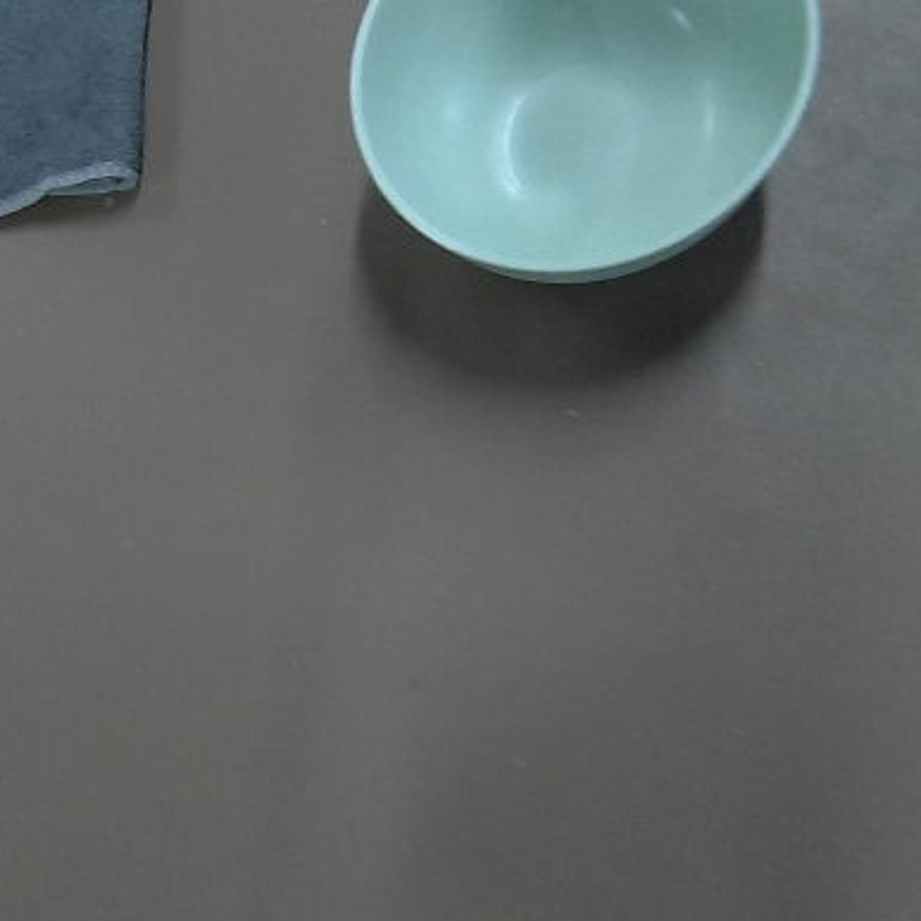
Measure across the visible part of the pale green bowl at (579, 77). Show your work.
True span ~ 13.5 cm
Edge pixels: (351, 84), (812, 84)
Apparent span = 812 - 351 = 461 px
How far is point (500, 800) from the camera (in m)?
0.336
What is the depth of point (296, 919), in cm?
34.7
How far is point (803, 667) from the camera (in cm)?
32.0
